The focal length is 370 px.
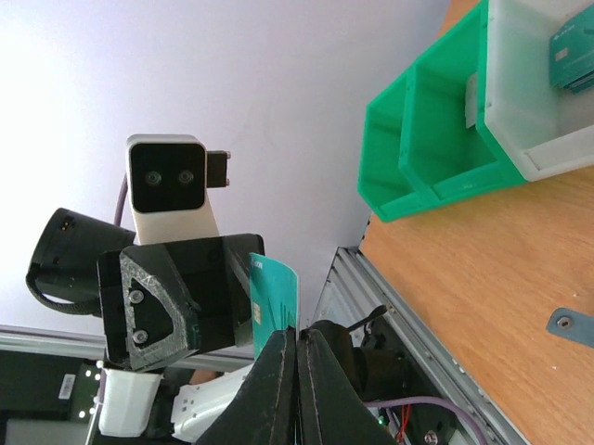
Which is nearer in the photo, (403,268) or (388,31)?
(403,268)

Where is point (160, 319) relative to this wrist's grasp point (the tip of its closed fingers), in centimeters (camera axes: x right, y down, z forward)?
(-7.1, 1.8, 9.4)

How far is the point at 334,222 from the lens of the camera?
724mm

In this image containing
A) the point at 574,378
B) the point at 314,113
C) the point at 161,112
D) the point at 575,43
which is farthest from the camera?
the point at 314,113

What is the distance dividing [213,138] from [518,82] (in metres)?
0.452

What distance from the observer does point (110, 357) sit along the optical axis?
8.05 inches

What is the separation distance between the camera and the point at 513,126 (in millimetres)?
305

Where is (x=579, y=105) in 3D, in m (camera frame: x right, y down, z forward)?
(0.249, -0.100, 0.315)

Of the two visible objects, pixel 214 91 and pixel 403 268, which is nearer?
pixel 403 268

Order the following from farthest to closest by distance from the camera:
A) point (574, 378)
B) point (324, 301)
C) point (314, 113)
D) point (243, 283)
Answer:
1. point (324, 301)
2. point (314, 113)
3. point (574, 378)
4. point (243, 283)

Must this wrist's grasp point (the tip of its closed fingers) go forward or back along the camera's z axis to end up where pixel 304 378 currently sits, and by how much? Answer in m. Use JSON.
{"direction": "back", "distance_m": 0.025}

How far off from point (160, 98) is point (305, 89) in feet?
0.782

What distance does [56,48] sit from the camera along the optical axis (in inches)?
20.55

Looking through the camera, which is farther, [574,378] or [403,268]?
[403,268]

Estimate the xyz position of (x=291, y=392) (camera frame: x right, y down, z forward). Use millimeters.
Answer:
(0, 32, 66)

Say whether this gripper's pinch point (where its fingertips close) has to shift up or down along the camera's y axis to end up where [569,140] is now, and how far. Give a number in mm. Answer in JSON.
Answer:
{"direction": "up", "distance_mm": 93}

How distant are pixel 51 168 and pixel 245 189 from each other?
1.032ft

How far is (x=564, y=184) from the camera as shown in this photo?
31.6 centimetres

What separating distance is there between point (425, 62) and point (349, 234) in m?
0.378

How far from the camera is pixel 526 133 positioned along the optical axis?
1.013 ft

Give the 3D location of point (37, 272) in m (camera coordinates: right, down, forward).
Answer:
(-0.177, 0.036, 0.249)

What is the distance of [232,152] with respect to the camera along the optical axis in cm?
63.7

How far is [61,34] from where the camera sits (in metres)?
0.518

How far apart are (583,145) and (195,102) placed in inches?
20.27

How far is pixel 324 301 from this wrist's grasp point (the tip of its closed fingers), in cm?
67.9

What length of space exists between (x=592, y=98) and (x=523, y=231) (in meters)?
0.125

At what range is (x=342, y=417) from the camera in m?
0.054
